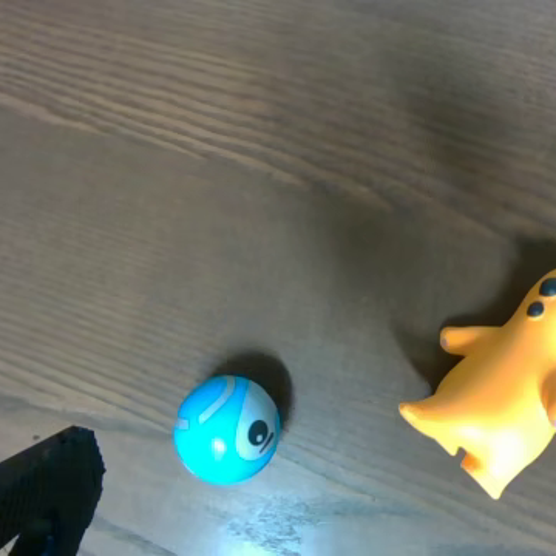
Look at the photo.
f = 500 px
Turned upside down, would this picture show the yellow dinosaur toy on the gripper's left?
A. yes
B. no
A. yes
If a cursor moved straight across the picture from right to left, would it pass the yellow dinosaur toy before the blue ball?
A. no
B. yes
B. yes
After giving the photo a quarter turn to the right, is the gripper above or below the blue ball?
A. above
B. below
B. below
